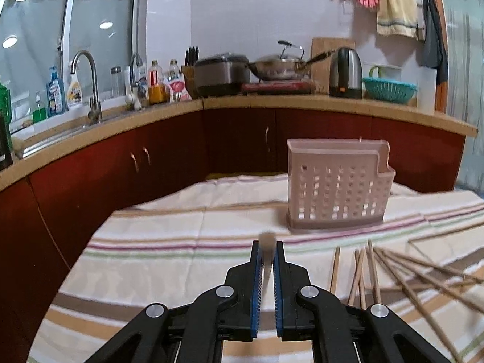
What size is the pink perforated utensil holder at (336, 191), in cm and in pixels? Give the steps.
Real size ≈ 15.2 cm
Opposite edges: (341, 139), (341, 227)
Apparent size = 227 − 139 = 88 px
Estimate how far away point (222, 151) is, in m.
1.002
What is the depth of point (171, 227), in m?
0.395
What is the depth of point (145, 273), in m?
0.286
